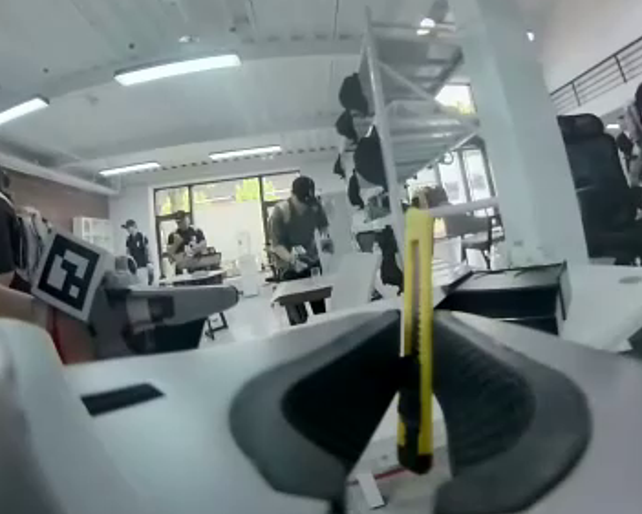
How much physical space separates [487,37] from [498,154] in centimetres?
49.6

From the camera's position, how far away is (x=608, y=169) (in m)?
0.91

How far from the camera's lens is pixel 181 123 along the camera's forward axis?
149.35 inches

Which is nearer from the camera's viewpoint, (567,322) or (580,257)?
(567,322)

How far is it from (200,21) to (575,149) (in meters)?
3.01

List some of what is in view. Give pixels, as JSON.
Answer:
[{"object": "yellow knife", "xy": [416, 253]}]

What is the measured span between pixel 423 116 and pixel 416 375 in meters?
1.16

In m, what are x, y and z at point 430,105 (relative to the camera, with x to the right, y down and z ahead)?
(0.443, -0.643, 0.987)

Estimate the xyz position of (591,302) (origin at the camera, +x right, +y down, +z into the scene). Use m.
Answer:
(0.537, 0.142, 0.410)

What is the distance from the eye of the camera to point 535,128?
720 millimetres

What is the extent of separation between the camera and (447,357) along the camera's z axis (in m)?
0.10

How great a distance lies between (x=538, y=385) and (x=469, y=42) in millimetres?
1329

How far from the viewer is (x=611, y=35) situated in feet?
7.34

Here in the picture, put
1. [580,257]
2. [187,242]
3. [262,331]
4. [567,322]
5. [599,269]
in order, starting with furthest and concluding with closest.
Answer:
1. [187,242]
2. [262,331]
3. [580,257]
4. [599,269]
5. [567,322]

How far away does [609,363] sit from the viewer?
5.0 cm

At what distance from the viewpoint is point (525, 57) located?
689 millimetres

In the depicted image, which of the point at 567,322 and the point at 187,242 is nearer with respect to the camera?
the point at 567,322

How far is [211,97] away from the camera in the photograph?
3.21m
